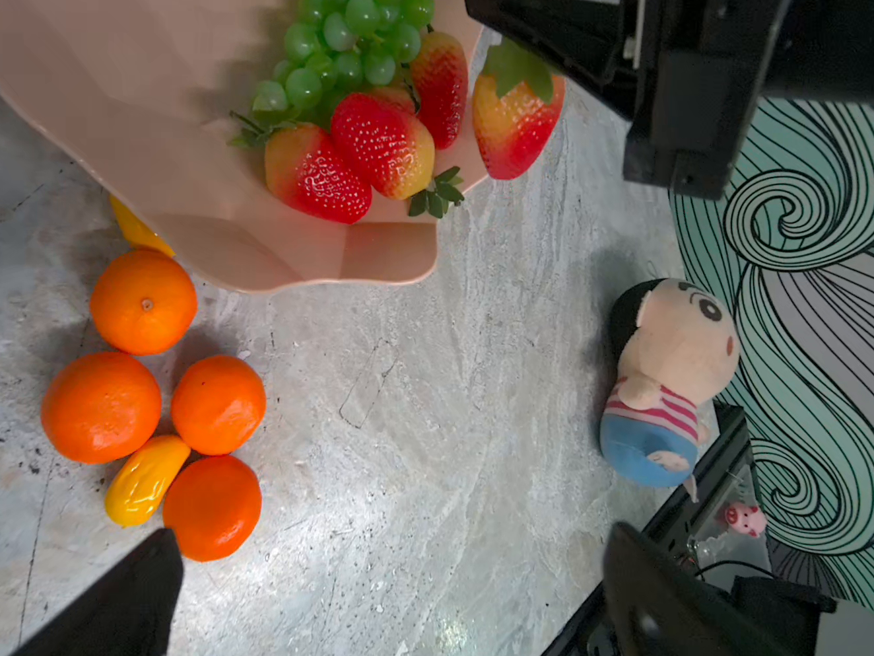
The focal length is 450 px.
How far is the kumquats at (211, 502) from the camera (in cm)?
19.2
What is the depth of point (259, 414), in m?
0.214
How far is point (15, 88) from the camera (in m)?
0.145
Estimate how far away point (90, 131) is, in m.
0.172
